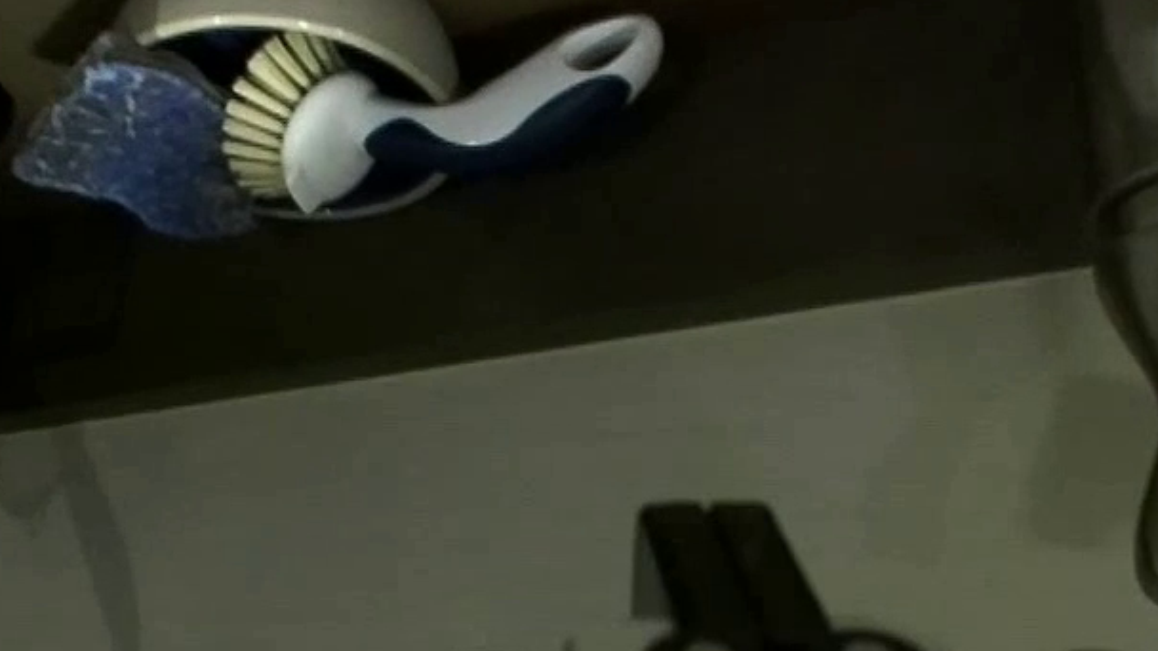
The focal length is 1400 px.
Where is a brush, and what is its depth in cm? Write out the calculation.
Position in the image: (319, 126)
Edges: (224, 126), (625, 106)
Span in the image = √((625 − 224)² + (126 − 106)²) = 401 px
Physical span ≈ 14.2 cm
Depth = focal length × physical span / span in the image = 1400 × 14.2 / 401 = 49.6 cm
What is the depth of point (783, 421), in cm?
49.5
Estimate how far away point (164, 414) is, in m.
0.63
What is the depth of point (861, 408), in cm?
48.4
